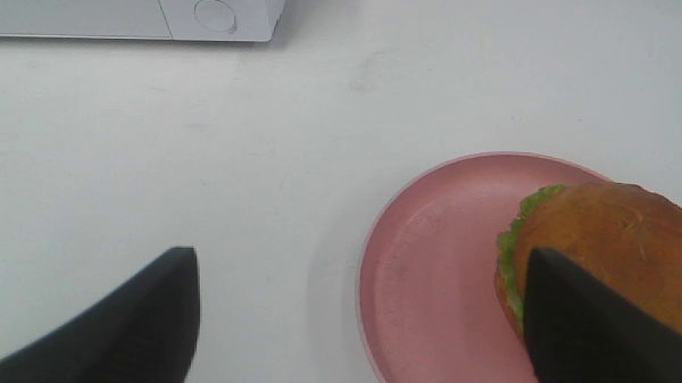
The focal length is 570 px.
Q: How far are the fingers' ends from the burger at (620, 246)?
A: 20.8 cm.
